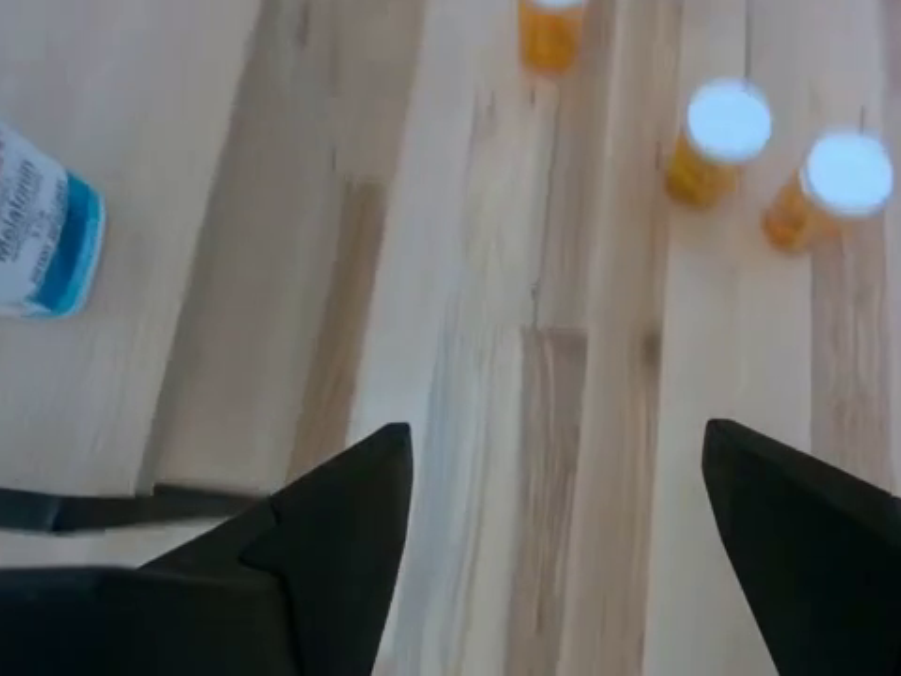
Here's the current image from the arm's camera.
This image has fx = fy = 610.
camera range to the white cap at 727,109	32.1cm
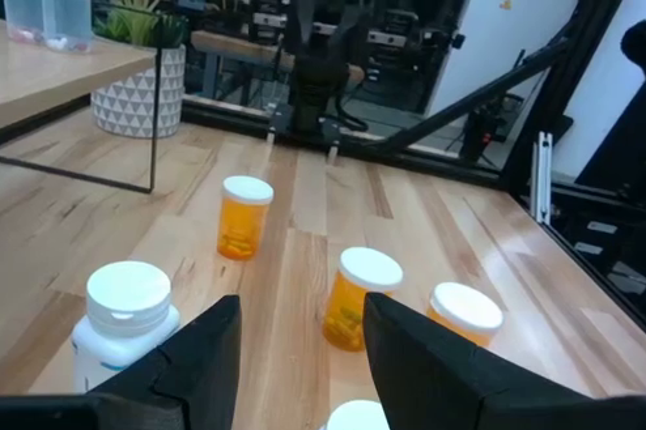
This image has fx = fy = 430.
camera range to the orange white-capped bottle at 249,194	36.3cm
